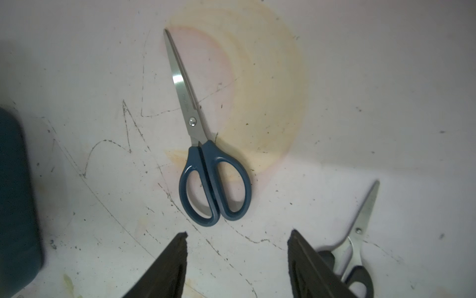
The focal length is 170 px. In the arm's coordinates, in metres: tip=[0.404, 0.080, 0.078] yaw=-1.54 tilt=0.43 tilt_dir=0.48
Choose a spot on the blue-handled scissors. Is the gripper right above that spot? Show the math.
Blue-handled scissors: pixel (201, 134)
Going straight down, the gripper lands at: (247, 205)
Gap right in the picture ≈ -0.043 m
Gap up in the picture ≈ 0.056 m
Picture right, in the arm's axes = (cos(yaw), sin(yaw)) = (cos(-1.54), sin(-1.54)) = (0.031, -1.000)
Picture up, in the arm's axes = (-sin(yaw), cos(yaw)) = (1.000, 0.031)
Move = gap right × picture right + gap up × picture up = -0.043 × (0.031, -1.000) + 0.056 × (1.000, 0.031) = (0.055, 0.045) m
New position = tip + move = (0.404, 0.080) + (0.055, 0.045) = (0.459, 0.125) m
Distance to move = √(0.055² + 0.045²) = 0.071 m
Lined up (within 0.02 m)? 0.071 ≥ 0.02, so no
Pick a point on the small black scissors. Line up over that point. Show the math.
Small black scissors: pixel (360, 231)
Going straight down, the gripper lands at: (247, 205)
Gap right in the picture ≈ 0.091 m
Gap up in the picture ≈ -0.015 m
Picture right, in the arm's axes = (cos(yaw), sin(yaw)) = (cos(-1.54), sin(-1.54)) = (0.031, -1.000)
Picture up, in the arm's axes = (-sin(yaw), cos(yaw)) = (1.000, 0.031)
Move = gap right × picture right + gap up × picture up = 0.091 × (0.031, -1.000) + (-0.015) × (1.000, 0.031) = (-0.012, -0.091) m
New position = tip + move = (0.404, 0.080) + (-0.012, -0.091) = (0.392, -0.011) m
Distance to move = √((-0.012)² + (-0.091)²) = 0.092 m
Already lined up (within 0.02 m)? 0.092 ≥ 0.02, so no
